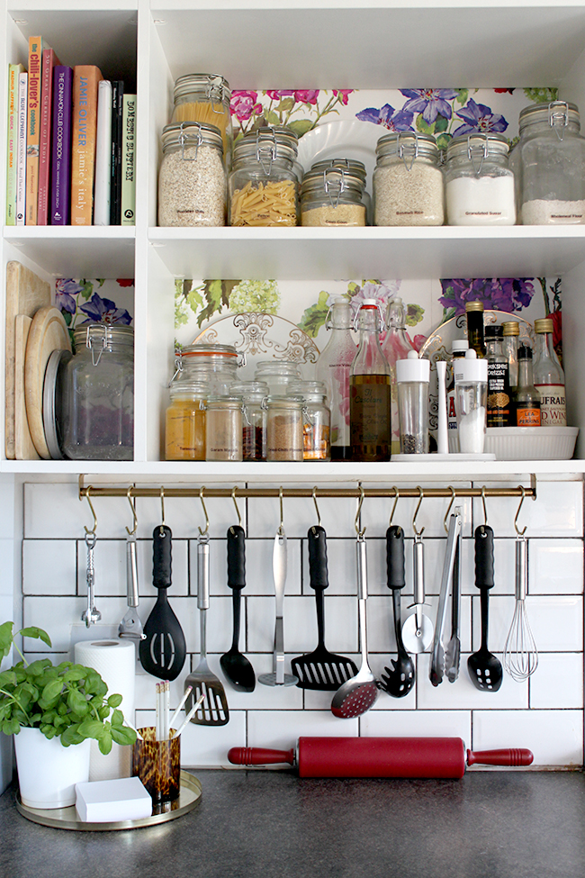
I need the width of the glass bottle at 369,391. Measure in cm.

Something like 6.1 centimeters.

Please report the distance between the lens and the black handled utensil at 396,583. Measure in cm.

About 180.6 centimeters.

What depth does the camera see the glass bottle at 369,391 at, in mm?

Depth: 1702 millimeters.

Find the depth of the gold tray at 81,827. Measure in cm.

162.1 centimeters, roughly.

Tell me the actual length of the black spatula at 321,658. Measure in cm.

Somewhere around 28.9 centimeters.

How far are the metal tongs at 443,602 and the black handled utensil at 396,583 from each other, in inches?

It's about 3.5 inches.

